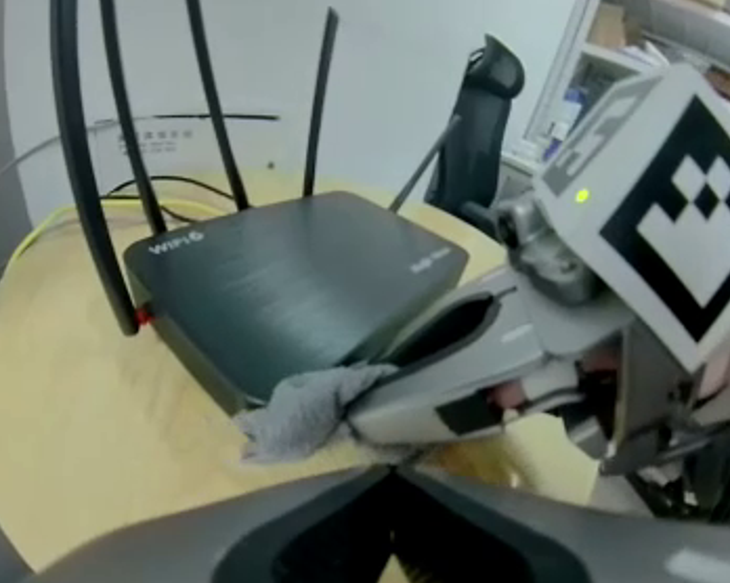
> Depth comparison between pixel (573, 93) and pixel (212, 328): which is farther?
pixel (573, 93)
> At which pixel can you see the cloth, and how far away, in centimeters?
(296, 409), 13.1 cm
> How distant is pixel (256, 365) from pixel (527, 204)?
~13.7 cm
